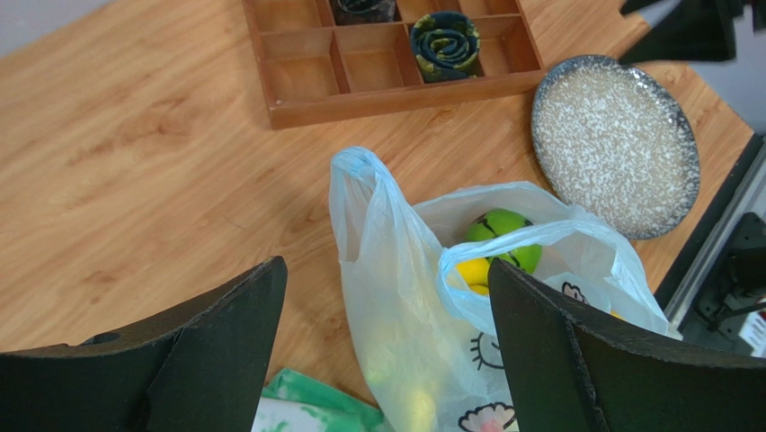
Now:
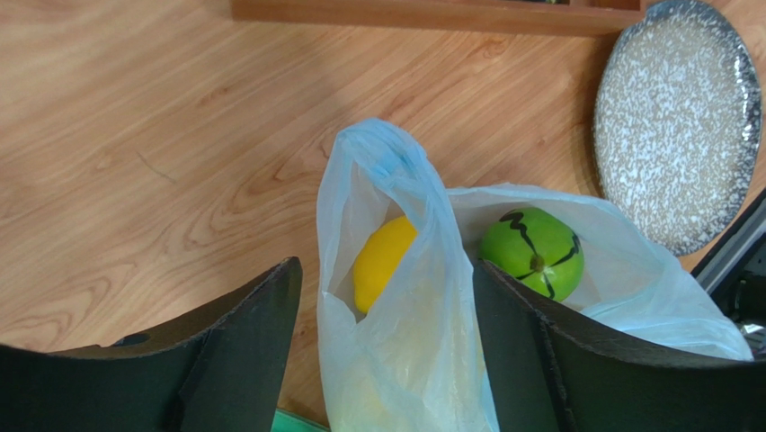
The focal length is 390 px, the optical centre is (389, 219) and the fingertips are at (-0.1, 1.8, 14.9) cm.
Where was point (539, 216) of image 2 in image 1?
[497, 211]
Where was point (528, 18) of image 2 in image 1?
[460, 90]
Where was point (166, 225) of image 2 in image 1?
[241, 258]
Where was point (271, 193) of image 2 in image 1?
[306, 229]
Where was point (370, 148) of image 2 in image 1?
[347, 160]
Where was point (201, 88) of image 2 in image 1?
[258, 171]
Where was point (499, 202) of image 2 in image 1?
[461, 205]
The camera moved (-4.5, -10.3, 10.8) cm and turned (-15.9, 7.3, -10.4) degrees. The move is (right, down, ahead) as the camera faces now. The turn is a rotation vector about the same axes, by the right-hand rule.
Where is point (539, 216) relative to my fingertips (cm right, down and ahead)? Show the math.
Same point in image 1: (497, 211)
Lens distortion: small
With the camera's turn undone = (497, 211) rotated by (15.9, -7.3, 10.4) degrees = (458, 117)
Disparity in y = 117 - 216 = -99 px
Pixels from centre = 117 - 219 = -102 px
Depth = (focal length · move down - pixels from centre · move ahead) / disparity = (390 · (-10.3) - (-102) · 10.8) / (-99) = (-4017 - (-1101.6)) / (-99) = -2915.4 / (-99) = 29.4 cm
Right of the camera ≈ 11.5 cm
Down from the camera ≈ -0.2 cm
Offset = (right, down, depth) - fingertips = (11.5, -0.2, 29.4) - (-0.1, 1.8, 14.9) = (11.6, -2.0, 14.5) cm
Between the fingers? no
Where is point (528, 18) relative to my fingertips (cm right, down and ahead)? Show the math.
Same point in image 1: (460, 90)
Lens distortion: small
With the camera's turn undone = (460, 90) rotated by (15.9, -7.3, 10.4) degrees = (451, -28)
Disparity in x = 451 - 528 = -77 px
Pixels from centre = 451 - 389 = 62 px
Depth = (focal length · move right - pixels from centre · move ahead) / disparity = (390 · (-4.5) - 62 · 10.8) / (-77) = (-1755 - 669.6) / (-77) = -2424.6 / (-77) = 31.5 cm
Right of the camera ≈ 11.4 cm
Down from the camera ≈ -16.4 cm
Offset = (right, down, depth) - fingertips = (11.4, -16.4, 31.5) - (-0.1, 1.8, 14.9) = (11.5, -18.2, 16.6) cm
Between the fingers? no
